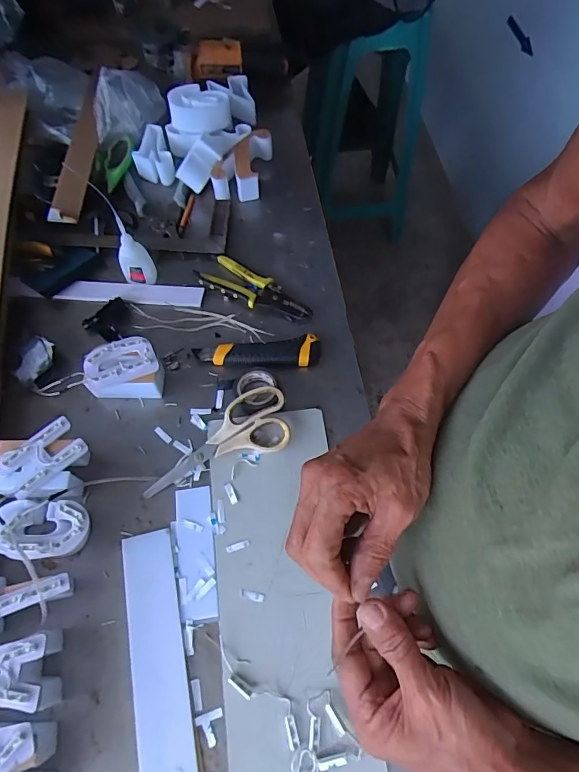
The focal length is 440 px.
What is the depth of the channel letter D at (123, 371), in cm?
54.2
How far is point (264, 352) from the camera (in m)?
0.561
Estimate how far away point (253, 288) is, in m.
0.603
